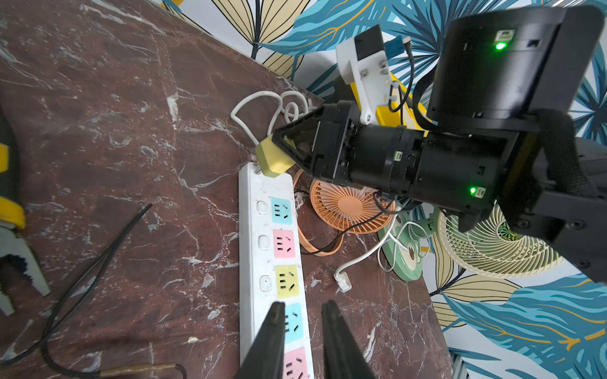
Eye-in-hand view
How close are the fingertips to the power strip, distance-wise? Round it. Approx. 7 inches.
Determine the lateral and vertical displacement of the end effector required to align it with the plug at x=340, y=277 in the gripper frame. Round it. Right 2 inches, down 7 inches.
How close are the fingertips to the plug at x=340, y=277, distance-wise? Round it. Approx. 10 inches.
